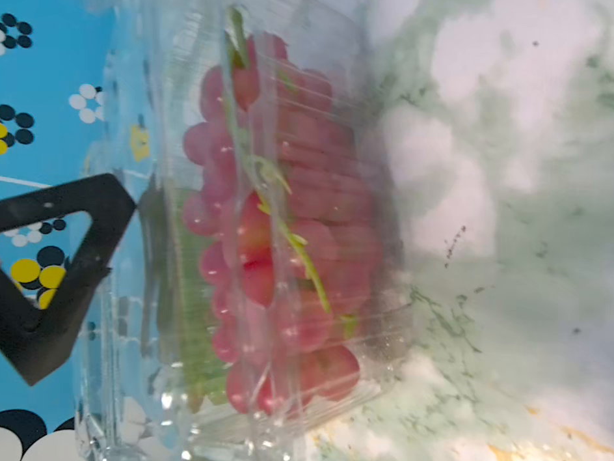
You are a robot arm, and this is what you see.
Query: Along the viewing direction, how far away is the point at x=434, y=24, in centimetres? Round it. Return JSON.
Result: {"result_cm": 14}
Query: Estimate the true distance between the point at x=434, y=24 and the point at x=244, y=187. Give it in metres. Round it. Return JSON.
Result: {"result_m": 0.08}
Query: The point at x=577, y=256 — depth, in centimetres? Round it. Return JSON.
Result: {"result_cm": 10}
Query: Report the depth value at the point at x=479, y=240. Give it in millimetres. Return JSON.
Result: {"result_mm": 127}
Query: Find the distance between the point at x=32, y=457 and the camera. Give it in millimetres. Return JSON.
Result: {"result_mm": 633}
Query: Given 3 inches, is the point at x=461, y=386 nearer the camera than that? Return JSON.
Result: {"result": false}
